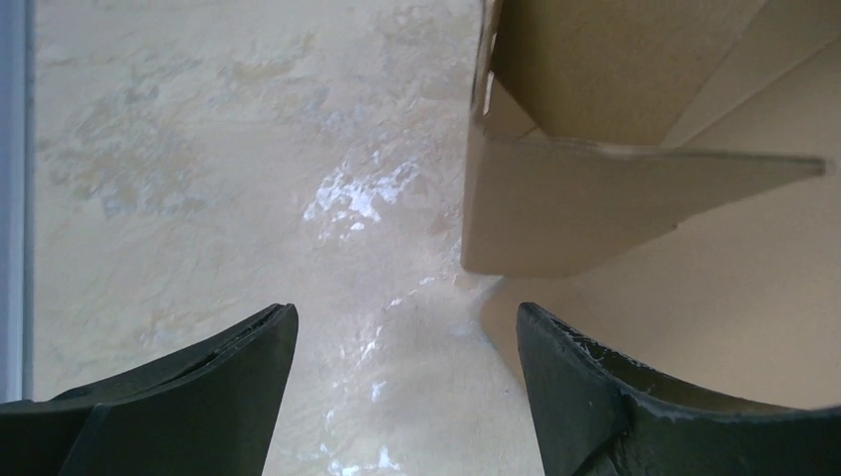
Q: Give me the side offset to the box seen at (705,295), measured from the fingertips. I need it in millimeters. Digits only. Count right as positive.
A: 167
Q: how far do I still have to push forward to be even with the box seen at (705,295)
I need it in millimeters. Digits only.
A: 59
